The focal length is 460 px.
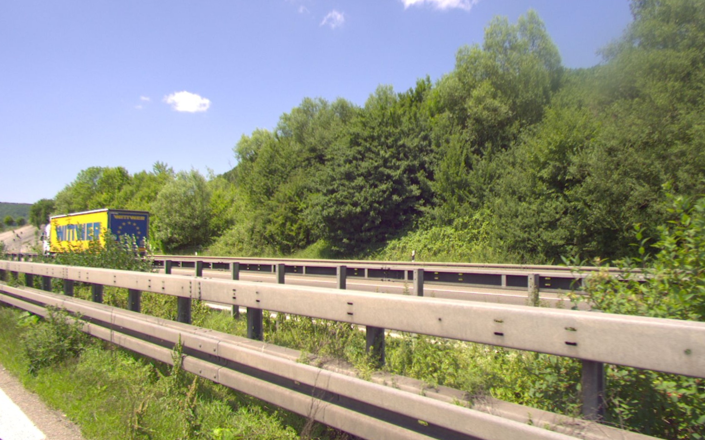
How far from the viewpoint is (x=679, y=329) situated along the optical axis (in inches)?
304

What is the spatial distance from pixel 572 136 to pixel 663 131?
17.6ft

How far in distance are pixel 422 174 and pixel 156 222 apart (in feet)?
58.3

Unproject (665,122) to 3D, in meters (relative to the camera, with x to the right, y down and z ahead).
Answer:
(13.67, -4.15, 19.53)

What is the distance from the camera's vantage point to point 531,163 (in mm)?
25042

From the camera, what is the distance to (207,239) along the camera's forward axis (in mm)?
51041

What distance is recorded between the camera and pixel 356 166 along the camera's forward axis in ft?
106

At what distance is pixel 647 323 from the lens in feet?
27.7

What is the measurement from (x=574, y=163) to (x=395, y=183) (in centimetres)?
1319

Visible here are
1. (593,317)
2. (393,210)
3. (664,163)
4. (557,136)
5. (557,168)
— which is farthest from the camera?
(393,210)

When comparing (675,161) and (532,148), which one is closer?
(675,161)

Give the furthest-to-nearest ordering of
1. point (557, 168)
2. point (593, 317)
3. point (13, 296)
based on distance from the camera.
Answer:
point (557, 168)
point (593, 317)
point (13, 296)

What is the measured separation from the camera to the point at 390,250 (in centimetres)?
3073

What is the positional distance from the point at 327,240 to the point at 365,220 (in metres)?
4.11

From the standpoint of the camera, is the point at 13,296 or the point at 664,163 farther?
the point at 664,163

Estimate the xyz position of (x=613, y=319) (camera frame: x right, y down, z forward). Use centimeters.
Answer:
(530, 196, 902)

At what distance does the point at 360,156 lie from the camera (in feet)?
108

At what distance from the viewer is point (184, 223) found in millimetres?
49133

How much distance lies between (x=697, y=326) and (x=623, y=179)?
13.8m

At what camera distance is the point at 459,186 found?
28654 mm

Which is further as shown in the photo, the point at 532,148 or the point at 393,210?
the point at 393,210

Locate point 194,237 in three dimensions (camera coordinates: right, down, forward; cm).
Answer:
(-1644, 182, 4918)

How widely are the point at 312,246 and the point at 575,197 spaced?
22.3m
